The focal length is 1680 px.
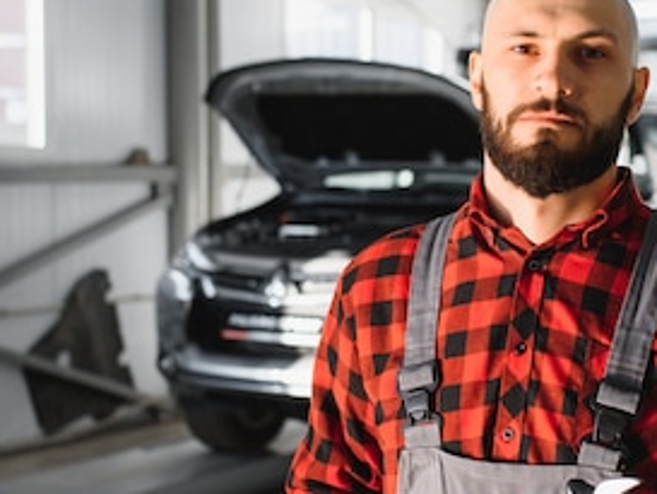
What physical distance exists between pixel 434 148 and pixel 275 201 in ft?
2.82

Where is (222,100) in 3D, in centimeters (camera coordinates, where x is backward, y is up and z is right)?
(-767, 66, -48)

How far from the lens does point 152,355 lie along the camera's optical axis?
34.7ft

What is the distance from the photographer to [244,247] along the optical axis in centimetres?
738

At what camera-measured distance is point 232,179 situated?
11311mm

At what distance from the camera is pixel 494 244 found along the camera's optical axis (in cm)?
185

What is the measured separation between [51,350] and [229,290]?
113 inches

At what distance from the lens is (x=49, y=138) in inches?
387

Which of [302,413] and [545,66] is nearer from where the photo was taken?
[545,66]

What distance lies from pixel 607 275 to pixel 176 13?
9055mm

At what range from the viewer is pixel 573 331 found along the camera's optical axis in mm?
1765

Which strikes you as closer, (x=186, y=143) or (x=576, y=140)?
(x=576, y=140)

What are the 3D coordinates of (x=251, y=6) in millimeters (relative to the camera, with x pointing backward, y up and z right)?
(-11369, 1606, -515)

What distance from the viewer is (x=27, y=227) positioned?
378 inches

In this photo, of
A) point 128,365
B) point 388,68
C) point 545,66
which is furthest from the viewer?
point 128,365

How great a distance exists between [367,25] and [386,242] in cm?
1135

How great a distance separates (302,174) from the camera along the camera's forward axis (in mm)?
7946

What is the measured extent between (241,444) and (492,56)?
672cm

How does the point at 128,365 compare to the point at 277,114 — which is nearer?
the point at 277,114

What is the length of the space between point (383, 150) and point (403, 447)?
595 centimetres

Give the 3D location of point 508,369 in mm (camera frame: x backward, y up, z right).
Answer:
(-1779, -130, 191)

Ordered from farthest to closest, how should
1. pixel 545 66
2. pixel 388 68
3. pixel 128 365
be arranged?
pixel 128 365 → pixel 388 68 → pixel 545 66

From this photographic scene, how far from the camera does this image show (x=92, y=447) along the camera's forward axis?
965 centimetres
